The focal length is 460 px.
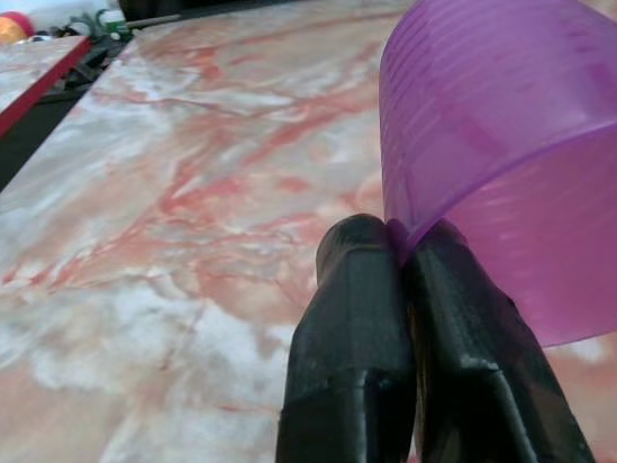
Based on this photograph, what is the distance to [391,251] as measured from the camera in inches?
3.03

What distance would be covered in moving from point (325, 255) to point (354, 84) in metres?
0.394

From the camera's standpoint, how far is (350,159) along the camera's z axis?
1.123ft

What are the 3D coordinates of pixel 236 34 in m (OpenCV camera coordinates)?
(-0.104, -0.287, 0.651)

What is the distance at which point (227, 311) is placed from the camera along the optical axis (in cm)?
24.5

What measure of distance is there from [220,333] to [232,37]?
0.525 metres

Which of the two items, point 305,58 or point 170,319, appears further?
point 305,58

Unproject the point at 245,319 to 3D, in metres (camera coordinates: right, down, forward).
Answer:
(-0.033, 0.047, 0.239)

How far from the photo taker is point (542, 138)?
0.069m

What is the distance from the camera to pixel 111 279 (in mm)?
281

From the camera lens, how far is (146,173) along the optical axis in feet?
1.230

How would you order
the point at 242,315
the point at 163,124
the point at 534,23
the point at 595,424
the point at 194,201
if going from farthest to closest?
1. the point at 163,124
2. the point at 194,201
3. the point at 242,315
4. the point at 595,424
5. the point at 534,23

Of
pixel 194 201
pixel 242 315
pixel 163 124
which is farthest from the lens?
pixel 163 124

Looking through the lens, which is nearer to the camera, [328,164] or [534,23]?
[534,23]

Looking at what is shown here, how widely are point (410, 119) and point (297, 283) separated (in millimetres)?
166

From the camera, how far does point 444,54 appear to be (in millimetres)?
104

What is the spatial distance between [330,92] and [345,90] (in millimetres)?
15

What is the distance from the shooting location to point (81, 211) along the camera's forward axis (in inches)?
13.66

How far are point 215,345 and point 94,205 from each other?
0.186 m

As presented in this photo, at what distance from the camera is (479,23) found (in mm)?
106

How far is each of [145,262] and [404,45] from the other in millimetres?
223

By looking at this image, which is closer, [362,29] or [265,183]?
[265,183]

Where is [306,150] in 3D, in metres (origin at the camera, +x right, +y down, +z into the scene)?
(-0.001, -0.066, 0.362)
